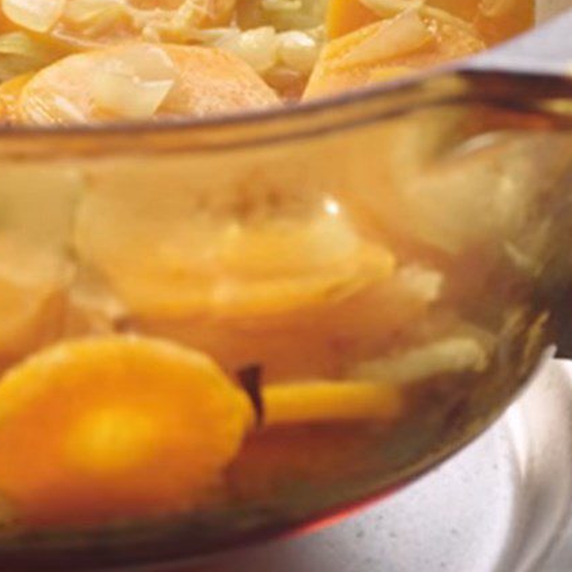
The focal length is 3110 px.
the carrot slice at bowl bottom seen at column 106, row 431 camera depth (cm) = 35
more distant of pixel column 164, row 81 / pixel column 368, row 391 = pixel column 164, row 81
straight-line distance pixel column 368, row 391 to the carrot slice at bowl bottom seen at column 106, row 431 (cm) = 3
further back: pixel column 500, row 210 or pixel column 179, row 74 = pixel column 179, row 74
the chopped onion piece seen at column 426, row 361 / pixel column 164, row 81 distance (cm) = 9
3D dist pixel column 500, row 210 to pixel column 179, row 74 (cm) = 10
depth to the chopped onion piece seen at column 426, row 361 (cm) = 37
